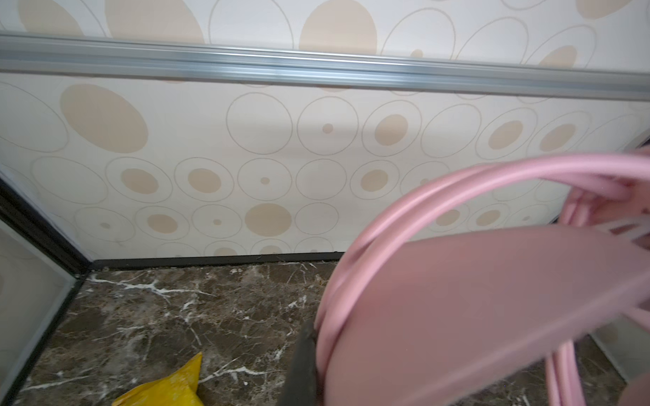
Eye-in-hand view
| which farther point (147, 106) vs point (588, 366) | Point (588, 366). |
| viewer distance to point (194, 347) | 44.6 centimetres. |
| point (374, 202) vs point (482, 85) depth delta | 20.0 centimetres. |
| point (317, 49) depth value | 31.4 centimetres. |
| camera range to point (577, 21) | 32.5 centimetres. |
